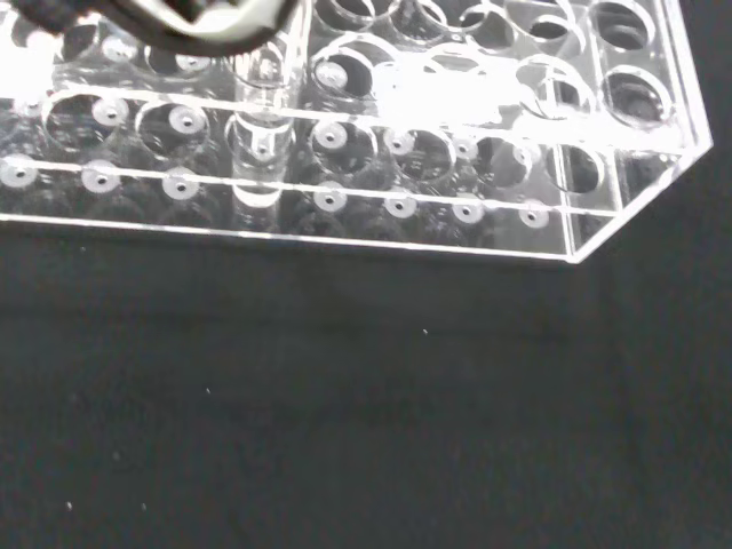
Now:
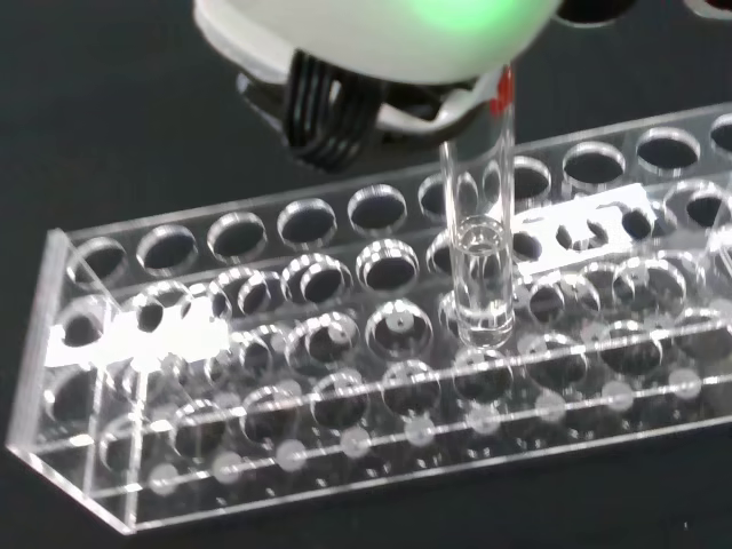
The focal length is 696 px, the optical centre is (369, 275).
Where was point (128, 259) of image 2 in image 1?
out of view
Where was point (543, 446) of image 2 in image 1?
[315, 233]
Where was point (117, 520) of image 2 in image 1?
out of view
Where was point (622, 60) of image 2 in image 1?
out of view
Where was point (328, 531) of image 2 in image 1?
[47, 261]
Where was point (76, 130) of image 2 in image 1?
out of view
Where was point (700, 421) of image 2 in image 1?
[471, 248]
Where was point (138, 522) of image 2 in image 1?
out of view
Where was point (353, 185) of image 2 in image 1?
out of view
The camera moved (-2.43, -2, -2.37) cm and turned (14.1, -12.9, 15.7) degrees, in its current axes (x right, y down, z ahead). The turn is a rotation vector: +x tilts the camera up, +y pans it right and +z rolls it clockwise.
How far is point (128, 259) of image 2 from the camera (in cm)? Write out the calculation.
In image 1: out of view, so can't triangulate
Depth by eye ≈ 23.8 cm
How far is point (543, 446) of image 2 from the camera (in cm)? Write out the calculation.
In image 1: (315, 233)
Lens distortion: small
With the camera's turn undone = (315, 233) rotated by (-14.1, 12.9, -15.7) degrees = (486, 400)
Shift in x = 486 - 543 = -57 px
Pixels from centre = 486 - 369 = 117 px
Depth = (focal length × move right - pixels from centre × move ahead) / shift = (696 × (-2.43) - 117 × (-2.37)) / (-57) = (-1691.28 - (-277.29)) / (-57) = -1413.99 / (-57) = 24.8 cm
